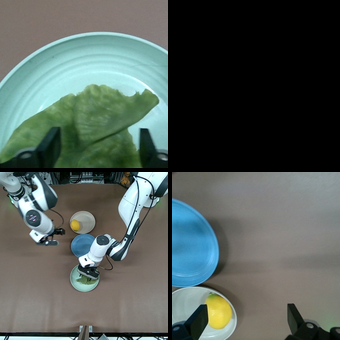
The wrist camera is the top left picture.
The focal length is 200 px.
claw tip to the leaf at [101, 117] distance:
0.02 meters
